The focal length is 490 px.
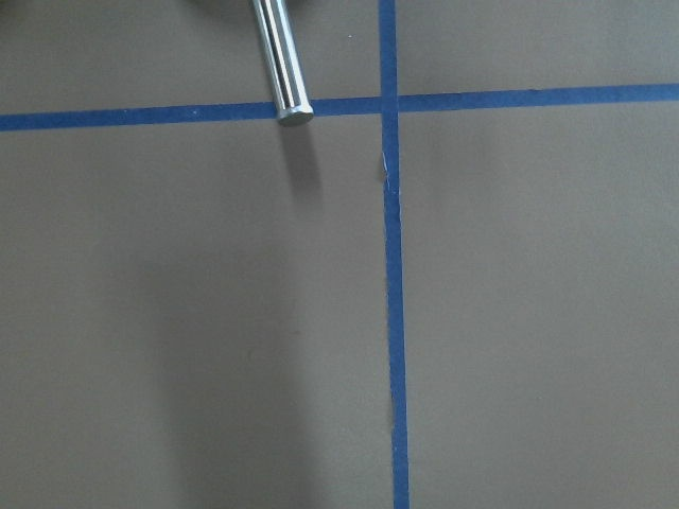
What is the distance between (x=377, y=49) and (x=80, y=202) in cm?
20.5

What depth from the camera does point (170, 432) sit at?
12.34 inches

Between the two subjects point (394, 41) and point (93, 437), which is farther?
point (93, 437)

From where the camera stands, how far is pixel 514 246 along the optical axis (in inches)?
11.82

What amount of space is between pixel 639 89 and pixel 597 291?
0.123 metres

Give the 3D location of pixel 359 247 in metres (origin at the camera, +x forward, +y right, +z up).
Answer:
(0.302, 0.011, 0.003)

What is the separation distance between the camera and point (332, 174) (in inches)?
11.80

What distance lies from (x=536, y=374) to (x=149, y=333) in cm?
24.4

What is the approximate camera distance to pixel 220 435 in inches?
12.31

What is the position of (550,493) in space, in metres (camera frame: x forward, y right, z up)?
(0.311, 0.133, -0.153)

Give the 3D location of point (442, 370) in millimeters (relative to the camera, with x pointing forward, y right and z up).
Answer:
(307, 64, -74)

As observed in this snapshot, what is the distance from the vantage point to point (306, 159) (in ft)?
0.982

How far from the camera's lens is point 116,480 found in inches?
12.46

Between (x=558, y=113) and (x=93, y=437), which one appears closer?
(x=558, y=113)

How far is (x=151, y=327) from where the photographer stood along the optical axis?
30.9 centimetres

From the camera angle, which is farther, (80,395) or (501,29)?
(80,395)

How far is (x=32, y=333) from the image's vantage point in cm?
31.1

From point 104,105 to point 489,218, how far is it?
0.245 m

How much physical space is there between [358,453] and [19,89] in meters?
0.309

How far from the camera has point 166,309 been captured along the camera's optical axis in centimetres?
30.8

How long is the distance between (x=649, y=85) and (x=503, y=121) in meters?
0.089
